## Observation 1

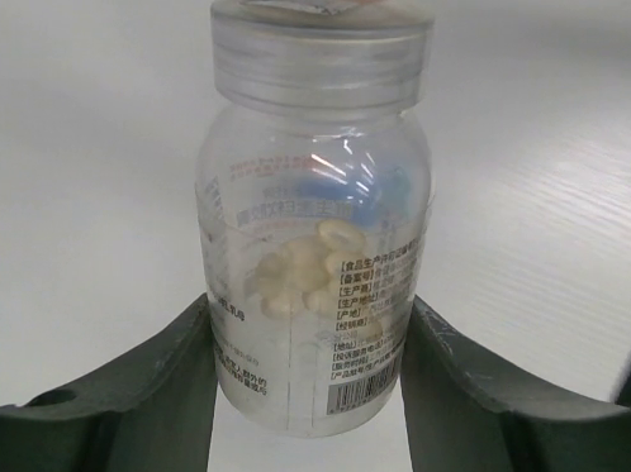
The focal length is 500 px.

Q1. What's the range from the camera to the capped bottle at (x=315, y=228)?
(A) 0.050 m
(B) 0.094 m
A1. B

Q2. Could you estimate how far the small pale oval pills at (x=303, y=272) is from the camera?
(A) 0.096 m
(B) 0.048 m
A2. A

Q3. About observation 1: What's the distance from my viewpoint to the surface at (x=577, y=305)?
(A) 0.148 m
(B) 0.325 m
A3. B

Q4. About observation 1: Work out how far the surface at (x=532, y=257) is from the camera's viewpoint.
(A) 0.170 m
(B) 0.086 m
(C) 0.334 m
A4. C

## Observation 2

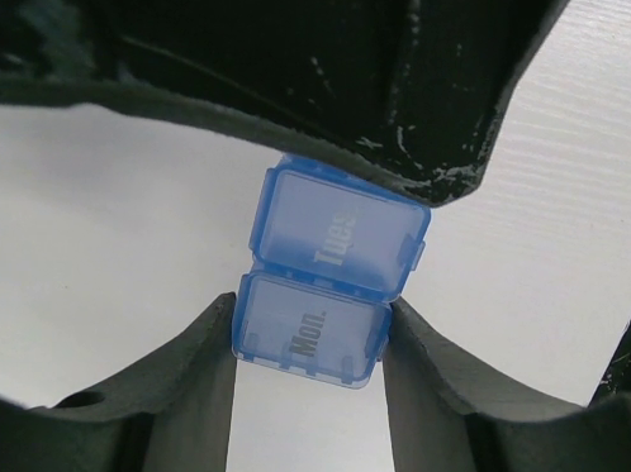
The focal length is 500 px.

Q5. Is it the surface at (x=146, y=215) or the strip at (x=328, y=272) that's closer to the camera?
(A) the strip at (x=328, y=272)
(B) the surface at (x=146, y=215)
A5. A

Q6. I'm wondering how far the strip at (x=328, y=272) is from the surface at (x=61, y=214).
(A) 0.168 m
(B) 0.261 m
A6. B

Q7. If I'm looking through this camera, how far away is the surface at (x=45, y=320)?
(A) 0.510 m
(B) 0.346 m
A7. B

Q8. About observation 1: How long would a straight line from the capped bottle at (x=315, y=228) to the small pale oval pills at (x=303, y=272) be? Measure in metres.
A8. 0.009 m

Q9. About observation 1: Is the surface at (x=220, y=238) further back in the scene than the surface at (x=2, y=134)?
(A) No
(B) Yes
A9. A

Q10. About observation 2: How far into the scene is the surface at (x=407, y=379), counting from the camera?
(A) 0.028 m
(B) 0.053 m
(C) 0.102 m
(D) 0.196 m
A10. C

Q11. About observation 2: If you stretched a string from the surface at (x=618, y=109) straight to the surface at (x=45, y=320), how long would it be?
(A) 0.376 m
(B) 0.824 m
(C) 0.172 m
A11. A

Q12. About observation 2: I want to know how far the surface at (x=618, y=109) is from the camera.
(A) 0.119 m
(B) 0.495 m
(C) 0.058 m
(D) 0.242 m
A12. D

